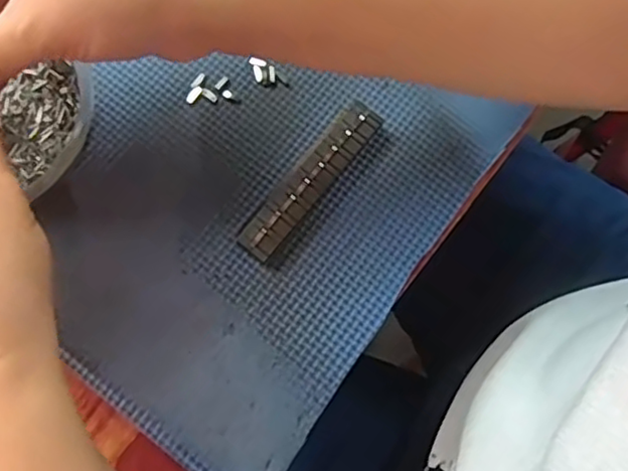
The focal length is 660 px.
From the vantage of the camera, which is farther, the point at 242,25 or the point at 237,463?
the point at 237,463

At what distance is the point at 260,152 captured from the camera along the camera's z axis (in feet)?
1.16

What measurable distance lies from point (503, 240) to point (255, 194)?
21.7cm

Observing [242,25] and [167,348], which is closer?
[242,25]

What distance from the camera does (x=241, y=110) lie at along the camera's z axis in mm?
360

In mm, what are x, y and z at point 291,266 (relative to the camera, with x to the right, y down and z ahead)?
(-12, 16, 337)

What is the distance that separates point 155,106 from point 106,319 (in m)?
0.12

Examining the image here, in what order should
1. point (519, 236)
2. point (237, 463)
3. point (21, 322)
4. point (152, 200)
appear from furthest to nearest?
point (519, 236) > point (152, 200) > point (237, 463) > point (21, 322)

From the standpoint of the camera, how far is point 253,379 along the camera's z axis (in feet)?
1.06

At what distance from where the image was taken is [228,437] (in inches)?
12.43

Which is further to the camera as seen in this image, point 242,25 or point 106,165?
point 106,165

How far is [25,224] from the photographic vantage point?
248 millimetres

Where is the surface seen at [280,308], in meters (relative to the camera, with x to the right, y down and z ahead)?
(-0.017, 0.037, 0.331)

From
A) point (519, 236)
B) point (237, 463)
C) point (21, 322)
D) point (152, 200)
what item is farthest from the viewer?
point (519, 236)

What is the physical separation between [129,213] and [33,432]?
0.463 feet

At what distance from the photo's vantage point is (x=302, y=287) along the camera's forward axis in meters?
0.34

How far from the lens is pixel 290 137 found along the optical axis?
35.4cm

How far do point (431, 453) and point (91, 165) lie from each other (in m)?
0.25

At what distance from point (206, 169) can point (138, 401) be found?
4.84 inches

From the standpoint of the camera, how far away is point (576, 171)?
503 millimetres

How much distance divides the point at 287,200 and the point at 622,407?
0.18 meters

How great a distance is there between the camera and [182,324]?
327mm

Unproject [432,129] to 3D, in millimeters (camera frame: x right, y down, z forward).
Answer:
(64, -57, 356)
